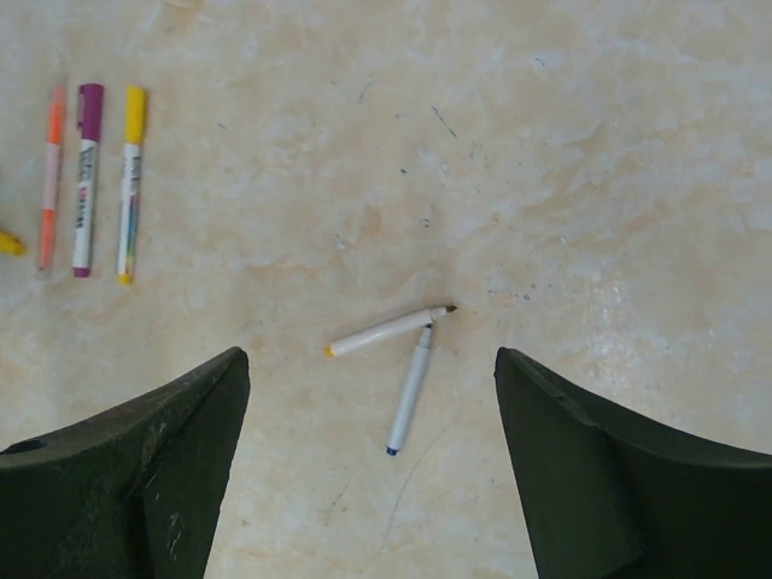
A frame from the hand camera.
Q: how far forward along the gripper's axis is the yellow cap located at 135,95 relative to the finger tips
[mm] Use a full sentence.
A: Counting only the direction the gripper points, the yellow cap located at 135,95 is ahead of the jaw tips by 236 millimeters.
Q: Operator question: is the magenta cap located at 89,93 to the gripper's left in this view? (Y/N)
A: Y
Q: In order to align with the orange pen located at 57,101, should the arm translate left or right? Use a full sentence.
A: To reach the orange pen located at 57,101, the hand has to go left.
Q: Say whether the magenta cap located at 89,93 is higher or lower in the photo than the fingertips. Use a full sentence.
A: The magenta cap located at 89,93 is higher in the photo.
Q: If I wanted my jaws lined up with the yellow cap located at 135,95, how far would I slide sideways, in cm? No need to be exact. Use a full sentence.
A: I need to move sideways to line up with the yellow cap located at 135,95, and the move is 17 centimeters to the left.
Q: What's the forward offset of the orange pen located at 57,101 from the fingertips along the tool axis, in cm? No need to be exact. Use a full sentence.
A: The axial distance from the jaws to the orange pen located at 57,101 is 26 centimeters.
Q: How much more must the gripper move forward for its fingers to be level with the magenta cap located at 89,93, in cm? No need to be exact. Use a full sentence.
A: To be level with the magenta cap located at 89,93, the gripper must still advance 24 centimeters.
